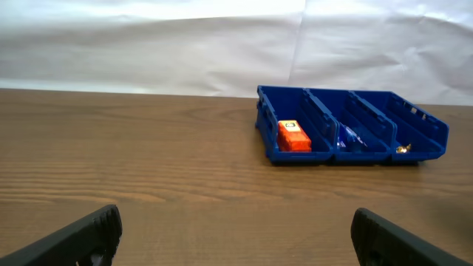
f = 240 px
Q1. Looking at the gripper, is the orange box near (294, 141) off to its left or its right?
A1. Right.

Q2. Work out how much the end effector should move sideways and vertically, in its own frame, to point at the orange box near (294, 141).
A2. Right by 84 millimetres, down by 110 millimetres.

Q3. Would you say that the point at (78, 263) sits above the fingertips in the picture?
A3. No.

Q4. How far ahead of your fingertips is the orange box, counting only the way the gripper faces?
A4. Approx. 275 millimetres.

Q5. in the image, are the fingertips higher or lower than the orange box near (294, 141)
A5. Lower.

